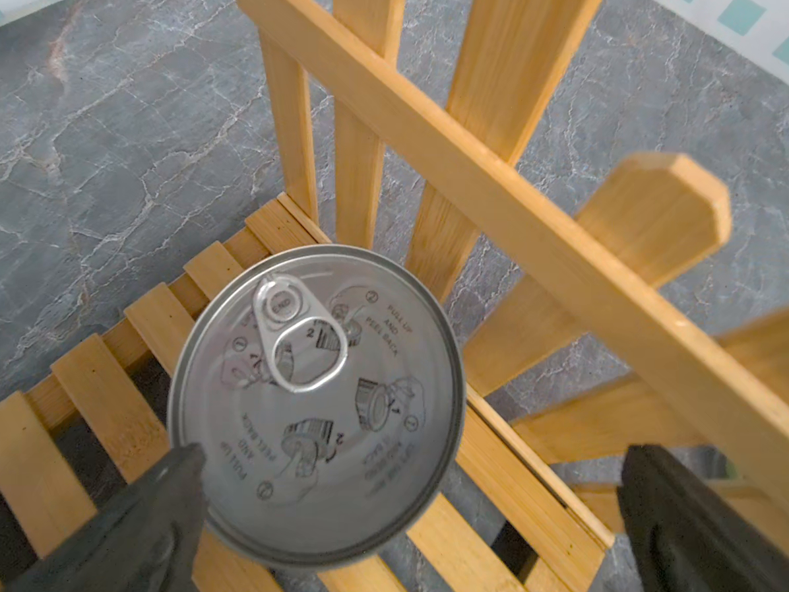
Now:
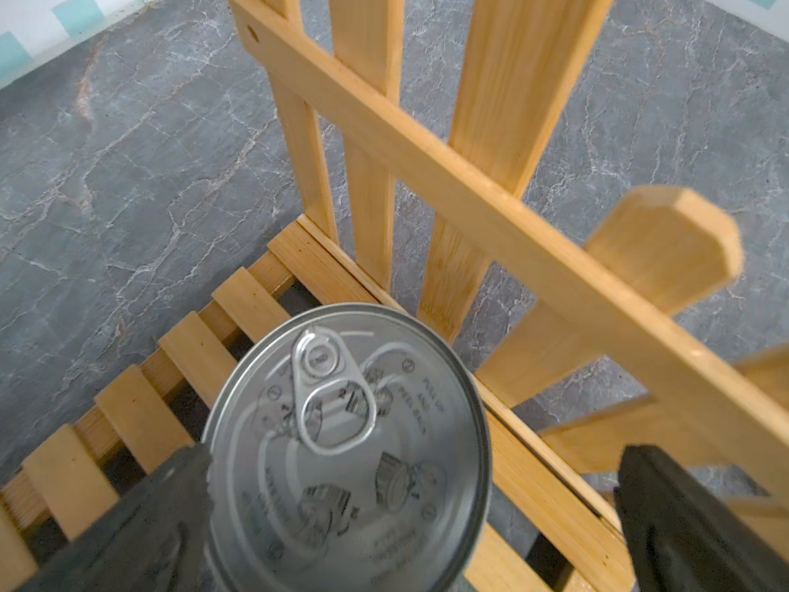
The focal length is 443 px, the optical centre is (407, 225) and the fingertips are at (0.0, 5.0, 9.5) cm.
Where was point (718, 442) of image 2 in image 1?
[695, 419]
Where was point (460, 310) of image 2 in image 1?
[441, 291]
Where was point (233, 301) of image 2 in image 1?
[206, 275]
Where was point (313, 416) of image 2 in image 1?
[283, 358]
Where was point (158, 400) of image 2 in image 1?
[120, 372]
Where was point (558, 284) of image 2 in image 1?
[546, 255]
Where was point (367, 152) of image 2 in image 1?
[358, 117]
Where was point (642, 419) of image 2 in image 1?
[617, 400]
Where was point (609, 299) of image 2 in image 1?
[597, 269]
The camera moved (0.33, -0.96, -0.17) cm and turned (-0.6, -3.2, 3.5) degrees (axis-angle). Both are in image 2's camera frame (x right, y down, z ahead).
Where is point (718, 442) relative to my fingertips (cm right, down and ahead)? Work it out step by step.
Match in image 1: (695, 419)
Lens distortion: small
Without the rotation = (695, 419) rotated by (0.6, 3.2, -3.5) degrees = (742, 402)
Shift in y = 402 - 442 = -40 px
Pixels from centre = 402 - 225 = 177 px
Depth = (focal length * move down - pixels from centre * move ahead) / shift = (443 * (-0.96) - 177 * (-0.17)) / (-40) = (-425.28 - (-30.09)) / (-40) = -395.19 / (-40) = 9.9 cm
Right of the camera: about 6.9 cm
Down from the camera: about 4.5 cm
Offset = (right, down, depth) - fingertips = (6.9, 4.5, 9.9) - (0.0, 5.0, 9.5) = (6.9, -0.5, 0.4) cm
Between the fingers? no
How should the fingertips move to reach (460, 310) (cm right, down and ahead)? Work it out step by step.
Match in image 1: (441, 291)
Lens distortion: small
Without the rotation = (441, 291) rotated by (0.6, 3.2, -3.5) degrees = (470, 284)
Shift in y = 284 - 310 = -26 px
Pixels from centre = 284 - 225 = 59 px
Depth = (focal length * move down - pixels from centre * move ahead) / shift = (443 * (-0.96) - 59 * (-0.17)) / (-26) = (-425.28 - (-10.03)) / (-26) = -415.25 / (-26) = 16.0 cm
Right of the camera: about 1.9 cm
Down from the camera: about 2.9 cm
Offset = (right, down, depth) - fingertips = (1.9, 2.9, 16.0) - (0.0, 5.0, 9.5) = (1.9, -2.1, 6.5) cm
Between the fingers? no
